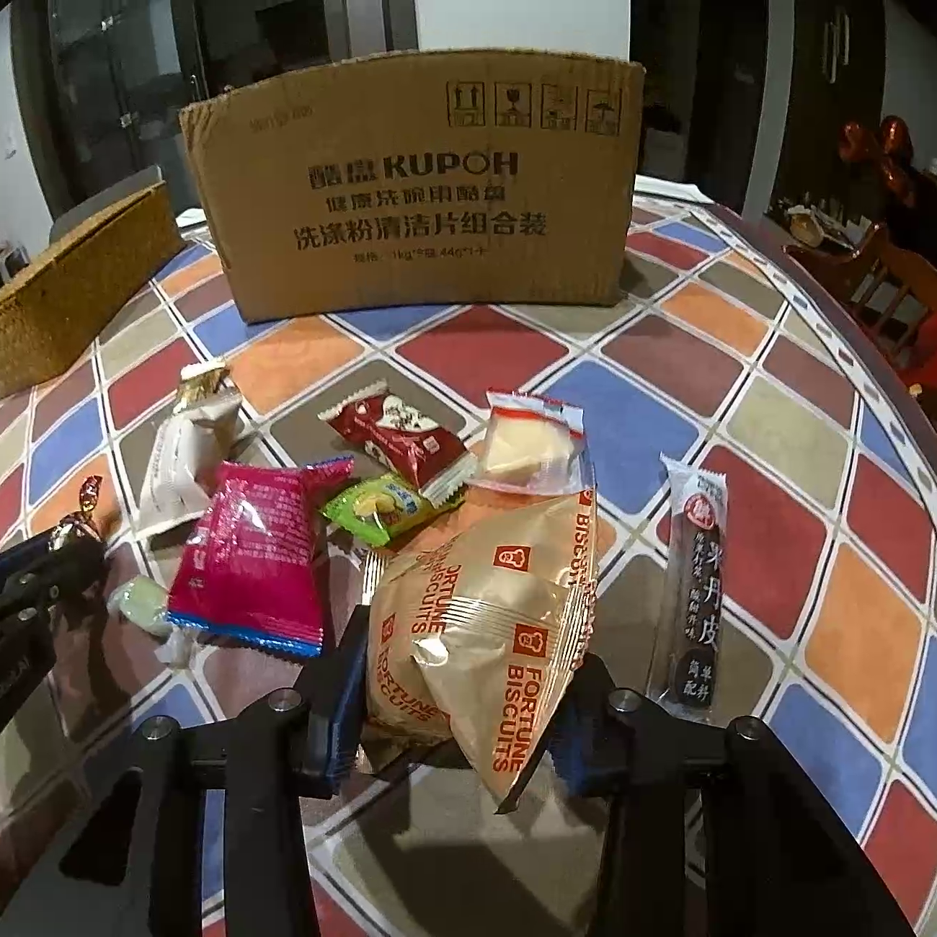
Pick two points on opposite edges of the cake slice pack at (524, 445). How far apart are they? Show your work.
Real span ≈ 4.1 cm
Endpoints: (483, 439), (588, 455)
Span in pixels = √((588 − 483)² + (455 − 439)²) = 106 px
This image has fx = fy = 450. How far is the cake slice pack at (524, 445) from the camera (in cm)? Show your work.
Depth = focal length × real span ÷ span in pixels = 450 × 4.1 ÷ 106 = 17.4 cm
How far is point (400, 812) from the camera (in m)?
0.102
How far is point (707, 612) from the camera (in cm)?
11.5
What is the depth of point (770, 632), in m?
0.123
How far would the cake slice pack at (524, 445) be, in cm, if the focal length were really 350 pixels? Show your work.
Depth = focal length × real span ÷ span in pixels = 350 × 4.1 ÷ 106 = 13.5 cm
